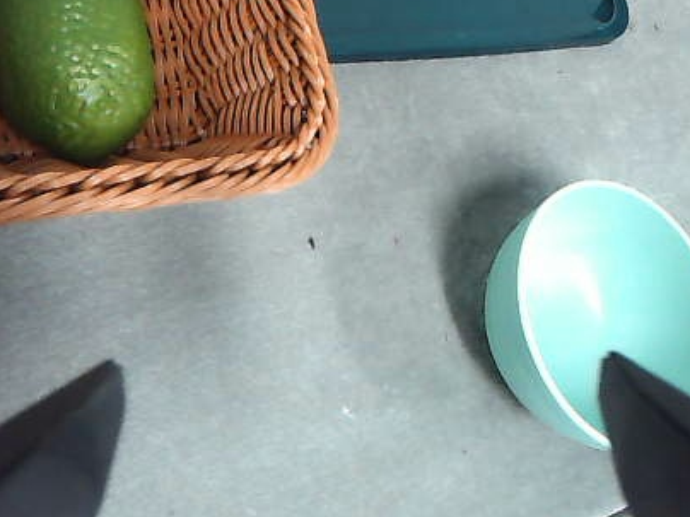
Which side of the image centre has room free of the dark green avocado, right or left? Right
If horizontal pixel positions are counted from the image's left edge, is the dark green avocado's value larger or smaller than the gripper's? Smaller
